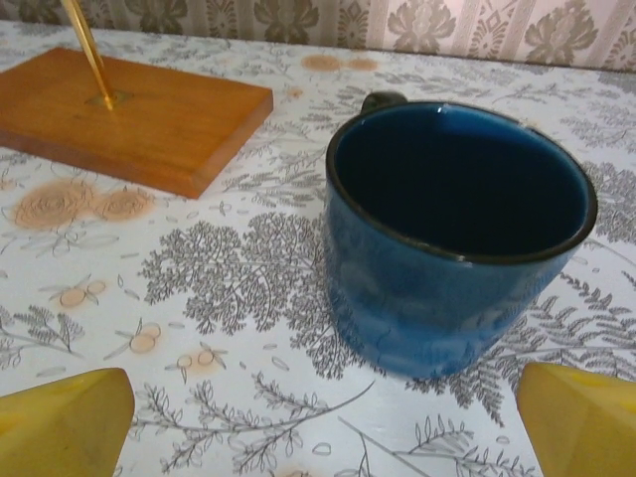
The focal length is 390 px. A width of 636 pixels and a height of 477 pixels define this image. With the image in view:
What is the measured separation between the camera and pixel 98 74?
0.888 ft

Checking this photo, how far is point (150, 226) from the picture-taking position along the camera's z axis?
0.735ft

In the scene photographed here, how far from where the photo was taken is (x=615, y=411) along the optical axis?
0.067 m

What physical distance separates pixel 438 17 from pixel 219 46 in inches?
8.98

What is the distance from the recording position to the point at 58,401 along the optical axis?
0.242ft

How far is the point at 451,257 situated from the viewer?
0.103 meters

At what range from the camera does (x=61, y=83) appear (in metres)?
0.299

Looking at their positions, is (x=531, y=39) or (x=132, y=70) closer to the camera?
(x=132, y=70)

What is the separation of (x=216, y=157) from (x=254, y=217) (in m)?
0.051

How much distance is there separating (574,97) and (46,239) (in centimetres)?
43.3

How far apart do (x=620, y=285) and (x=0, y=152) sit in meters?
0.397

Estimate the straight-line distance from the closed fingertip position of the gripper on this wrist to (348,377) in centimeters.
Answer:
7.9

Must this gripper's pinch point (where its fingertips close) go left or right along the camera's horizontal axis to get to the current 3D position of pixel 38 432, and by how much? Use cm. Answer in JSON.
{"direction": "left", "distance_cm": 4.9}

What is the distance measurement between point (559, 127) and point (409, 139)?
228 millimetres

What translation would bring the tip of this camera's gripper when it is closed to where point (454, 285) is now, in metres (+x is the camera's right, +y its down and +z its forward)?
(0.037, -0.022, 0.017)

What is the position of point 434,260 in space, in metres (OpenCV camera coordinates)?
(0.031, 0.006, 0.105)

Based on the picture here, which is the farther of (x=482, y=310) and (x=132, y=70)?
(x=132, y=70)

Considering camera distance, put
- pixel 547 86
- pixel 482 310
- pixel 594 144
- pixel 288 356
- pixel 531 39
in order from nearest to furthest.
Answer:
pixel 482 310 → pixel 288 356 → pixel 594 144 → pixel 547 86 → pixel 531 39

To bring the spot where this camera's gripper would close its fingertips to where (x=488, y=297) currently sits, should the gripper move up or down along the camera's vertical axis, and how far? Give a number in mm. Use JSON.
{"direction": "up", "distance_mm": 18}

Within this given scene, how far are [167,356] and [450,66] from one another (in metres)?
0.372

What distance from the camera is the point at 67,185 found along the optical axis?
0.246m

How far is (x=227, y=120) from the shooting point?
0.888 feet

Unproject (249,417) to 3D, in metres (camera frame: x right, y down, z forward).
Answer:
(-0.028, 0.072, 0.155)

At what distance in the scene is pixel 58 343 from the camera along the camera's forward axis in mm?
173

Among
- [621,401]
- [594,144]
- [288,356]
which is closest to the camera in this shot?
[621,401]

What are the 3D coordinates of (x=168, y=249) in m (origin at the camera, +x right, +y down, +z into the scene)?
(-0.084, 0.006, 0.212)

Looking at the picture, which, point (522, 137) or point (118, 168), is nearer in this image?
point (522, 137)
